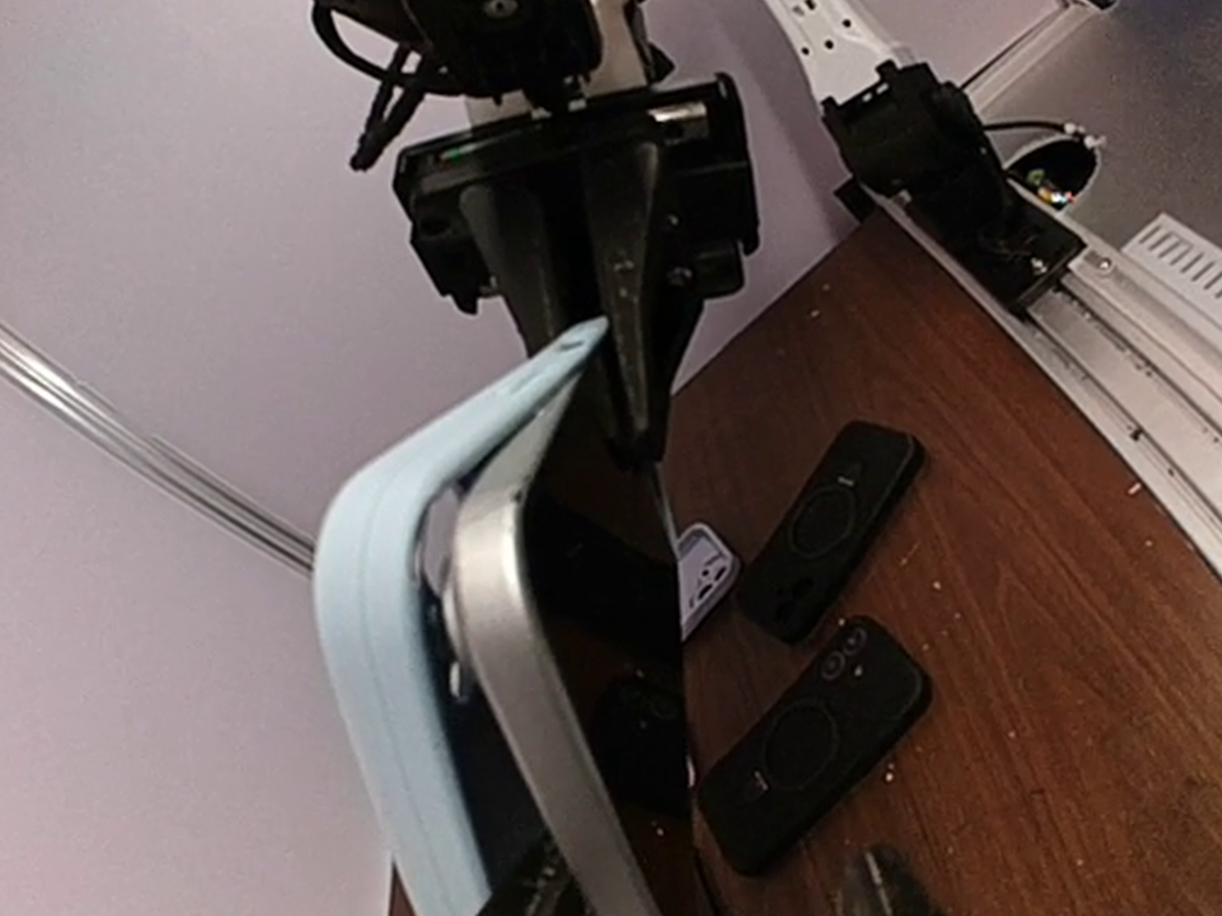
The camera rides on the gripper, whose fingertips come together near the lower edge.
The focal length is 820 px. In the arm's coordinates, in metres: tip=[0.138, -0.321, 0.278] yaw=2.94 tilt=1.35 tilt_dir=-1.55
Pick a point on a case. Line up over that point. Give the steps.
Case: pixel (380, 657)
Where the gripper would land: (714, 884)
Offset right in the image ≈ 0.003 m
Offset up in the image ≈ 0.008 m
Image right, in the arm's axes = (cos(yaw), sin(yaw)) = (cos(2.94), sin(2.94)) = (-0.980, 0.200)
Image up, in the arm's axes = (-sin(yaw), cos(yaw)) = (-0.200, -0.980)
Move = offset right × image right + offset up × image up = 0.003 × (-0.980, 0.200) + 0.008 × (-0.200, -0.980) = (-0.005, -0.007) m
New position = tip + move = (0.138, -0.321) + (-0.005, -0.007) = (0.133, -0.328) m
Length of the move = √((-0.005)² + (-0.007)²) = 0.009 m
Lined up before moving (within 0.02 m)? 0.009 < 0.02, so yes
